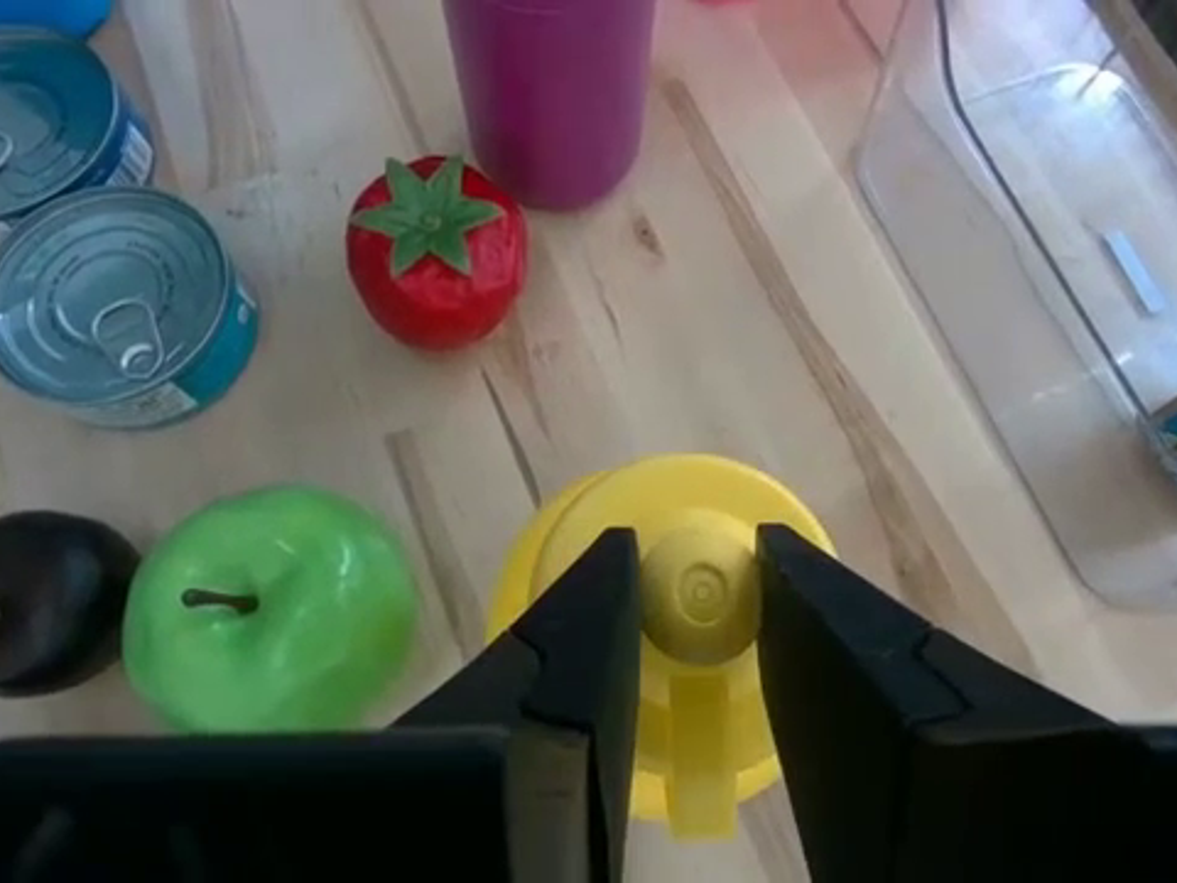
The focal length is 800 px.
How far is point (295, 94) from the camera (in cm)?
34.6
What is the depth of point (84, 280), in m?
0.281
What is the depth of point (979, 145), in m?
0.360
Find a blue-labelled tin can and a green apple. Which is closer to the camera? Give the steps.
Blue-labelled tin can: at (114, 305), depth ~ 28.0 cm
Green apple: at (273, 602), depth ~ 21.8 cm
Compare the depths: 21.8 < 28.0
Closer to the camera: green apple
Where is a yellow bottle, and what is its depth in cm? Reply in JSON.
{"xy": [692, 499], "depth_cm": 11.8}
